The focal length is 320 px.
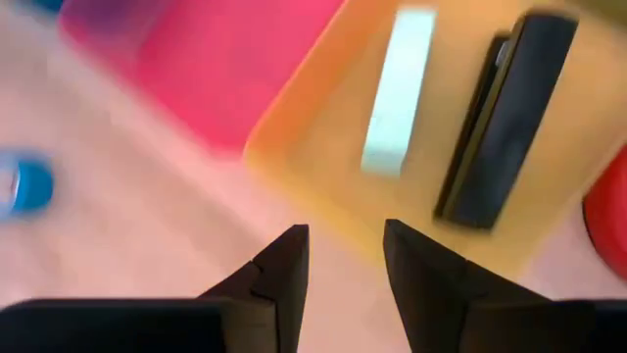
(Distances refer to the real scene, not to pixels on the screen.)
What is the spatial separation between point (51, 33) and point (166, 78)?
146 mm

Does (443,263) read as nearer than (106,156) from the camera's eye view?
Yes

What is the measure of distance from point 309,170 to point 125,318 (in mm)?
246

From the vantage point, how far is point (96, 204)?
31.4 centimetres

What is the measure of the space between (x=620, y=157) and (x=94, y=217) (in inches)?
17.79

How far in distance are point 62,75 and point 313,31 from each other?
26.8 cm

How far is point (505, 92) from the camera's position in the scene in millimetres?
201

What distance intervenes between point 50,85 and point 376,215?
1.179 ft

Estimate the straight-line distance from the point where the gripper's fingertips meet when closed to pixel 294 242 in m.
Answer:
0.030

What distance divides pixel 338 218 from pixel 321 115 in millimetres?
91

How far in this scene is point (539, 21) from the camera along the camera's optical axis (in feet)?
0.647

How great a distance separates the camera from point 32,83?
0.332 m

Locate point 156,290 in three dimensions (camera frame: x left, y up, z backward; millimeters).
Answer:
(151, -108, -300)

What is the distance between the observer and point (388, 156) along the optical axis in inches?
8.56

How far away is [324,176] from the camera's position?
277 mm

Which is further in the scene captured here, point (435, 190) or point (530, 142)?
point (435, 190)

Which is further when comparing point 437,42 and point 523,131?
point 437,42

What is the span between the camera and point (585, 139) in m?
0.240

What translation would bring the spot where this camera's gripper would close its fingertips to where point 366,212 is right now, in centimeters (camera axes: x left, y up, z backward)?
(-3.4, -1.1, -16.1)

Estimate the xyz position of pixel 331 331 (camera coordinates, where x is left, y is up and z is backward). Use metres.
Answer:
(-0.015, -0.133, -0.271)

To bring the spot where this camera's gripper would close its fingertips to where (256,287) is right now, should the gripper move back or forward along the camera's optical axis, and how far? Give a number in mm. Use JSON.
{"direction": "back", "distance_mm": 48}

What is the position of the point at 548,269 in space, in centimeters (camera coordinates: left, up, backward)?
(-18.1, -7.1, -24.2)

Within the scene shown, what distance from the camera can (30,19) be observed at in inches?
13.19

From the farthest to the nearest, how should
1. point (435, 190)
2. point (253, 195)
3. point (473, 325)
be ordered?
1. point (253, 195)
2. point (435, 190)
3. point (473, 325)

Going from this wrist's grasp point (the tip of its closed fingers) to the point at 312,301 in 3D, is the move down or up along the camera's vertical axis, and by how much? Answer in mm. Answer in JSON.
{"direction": "down", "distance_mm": 89}

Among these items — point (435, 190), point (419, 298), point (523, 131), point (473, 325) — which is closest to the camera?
point (473, 325)

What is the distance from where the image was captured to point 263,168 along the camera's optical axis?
283 mm
